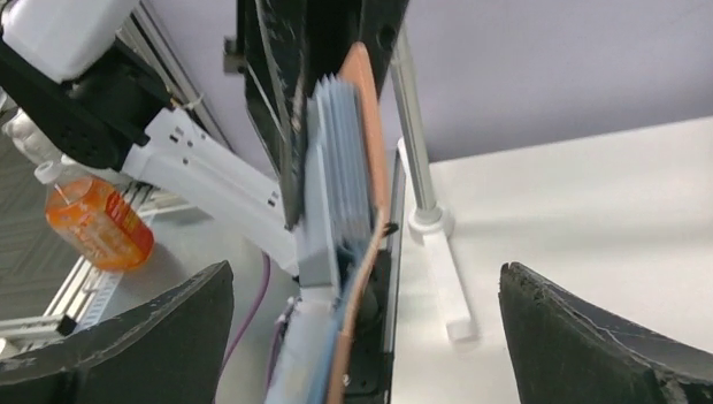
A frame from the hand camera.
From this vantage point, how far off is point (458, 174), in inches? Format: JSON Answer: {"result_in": 28.9}
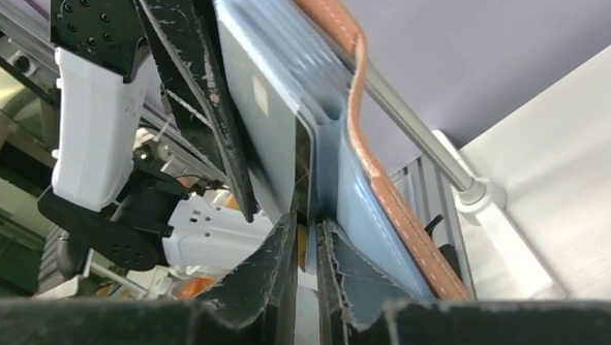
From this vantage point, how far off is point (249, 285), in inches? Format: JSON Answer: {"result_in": 3.4}
